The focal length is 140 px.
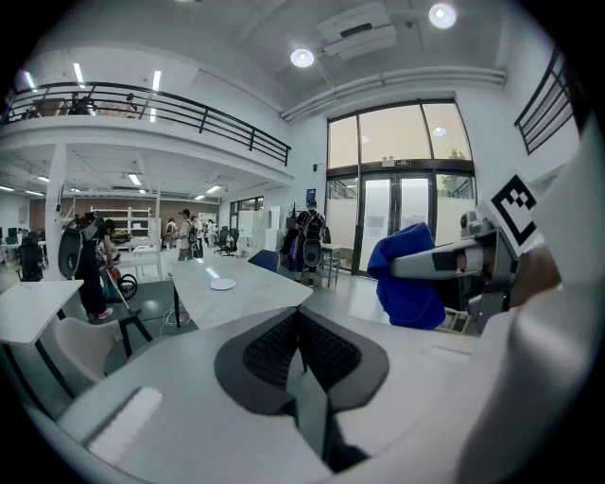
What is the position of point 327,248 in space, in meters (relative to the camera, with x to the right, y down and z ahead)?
(0.523, 0.127, 2.623)

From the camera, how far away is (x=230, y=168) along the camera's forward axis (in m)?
2.909

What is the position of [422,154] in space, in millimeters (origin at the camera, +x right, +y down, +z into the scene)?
(2731, -1940, 2298)

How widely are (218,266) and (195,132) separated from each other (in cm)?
274.0

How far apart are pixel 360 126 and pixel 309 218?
3152 mm

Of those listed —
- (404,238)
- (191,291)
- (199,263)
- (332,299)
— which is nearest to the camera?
(404,238)

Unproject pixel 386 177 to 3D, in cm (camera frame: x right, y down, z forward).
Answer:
(204.7, -151.9, 290.3)

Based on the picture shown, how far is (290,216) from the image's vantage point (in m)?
3.714

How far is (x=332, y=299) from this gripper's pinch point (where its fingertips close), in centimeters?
243.7

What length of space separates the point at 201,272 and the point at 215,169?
151.57 inches

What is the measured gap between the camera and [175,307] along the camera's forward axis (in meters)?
1.081

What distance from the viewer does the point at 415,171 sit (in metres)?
2.480

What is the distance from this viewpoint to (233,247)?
5.251 metres

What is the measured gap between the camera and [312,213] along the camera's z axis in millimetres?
2587

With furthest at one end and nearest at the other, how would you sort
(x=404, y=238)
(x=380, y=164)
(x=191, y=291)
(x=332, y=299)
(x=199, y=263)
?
(x=380, y=164) → (x=332, y=299) → (x=199, y=263) → (x=191, y=291) → (x=404, y=238)

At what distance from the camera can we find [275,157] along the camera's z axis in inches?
152.30

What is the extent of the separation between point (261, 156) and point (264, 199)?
6.776ft

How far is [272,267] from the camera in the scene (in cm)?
143.6

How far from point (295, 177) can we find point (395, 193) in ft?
9.322

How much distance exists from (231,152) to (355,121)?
3.410 metres

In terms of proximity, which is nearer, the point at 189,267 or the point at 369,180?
the point at 189,267

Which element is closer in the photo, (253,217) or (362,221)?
(362,221)

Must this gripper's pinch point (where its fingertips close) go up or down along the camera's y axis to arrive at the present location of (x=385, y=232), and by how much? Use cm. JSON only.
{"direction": "up", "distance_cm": 27.0}

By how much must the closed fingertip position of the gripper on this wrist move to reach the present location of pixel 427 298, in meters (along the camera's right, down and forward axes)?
(0.137, 0.011, 0.013)

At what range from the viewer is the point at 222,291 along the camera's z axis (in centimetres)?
71.8

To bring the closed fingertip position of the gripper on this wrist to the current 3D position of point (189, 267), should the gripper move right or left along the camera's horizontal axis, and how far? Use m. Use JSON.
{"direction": "left", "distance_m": 0.941}
